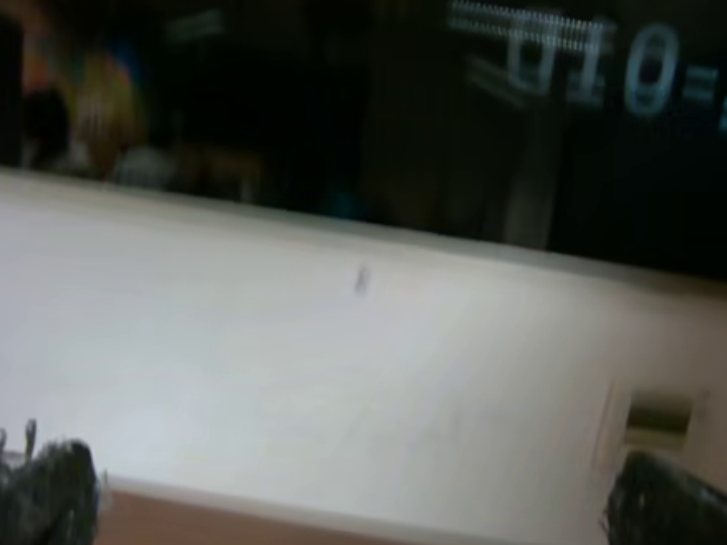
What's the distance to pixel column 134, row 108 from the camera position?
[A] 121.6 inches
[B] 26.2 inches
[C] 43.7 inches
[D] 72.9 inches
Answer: B
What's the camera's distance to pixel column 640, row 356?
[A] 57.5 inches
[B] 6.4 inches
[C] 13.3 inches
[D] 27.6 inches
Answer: D
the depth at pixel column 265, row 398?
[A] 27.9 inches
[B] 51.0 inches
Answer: A
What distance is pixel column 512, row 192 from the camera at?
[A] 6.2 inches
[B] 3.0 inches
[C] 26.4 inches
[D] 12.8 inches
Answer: C
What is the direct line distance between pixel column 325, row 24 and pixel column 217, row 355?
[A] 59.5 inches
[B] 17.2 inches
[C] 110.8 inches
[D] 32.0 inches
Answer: B
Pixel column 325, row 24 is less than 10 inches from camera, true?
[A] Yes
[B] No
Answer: B
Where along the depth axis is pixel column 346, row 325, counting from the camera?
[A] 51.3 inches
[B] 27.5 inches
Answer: B
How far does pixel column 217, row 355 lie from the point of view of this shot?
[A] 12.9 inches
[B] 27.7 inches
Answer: B
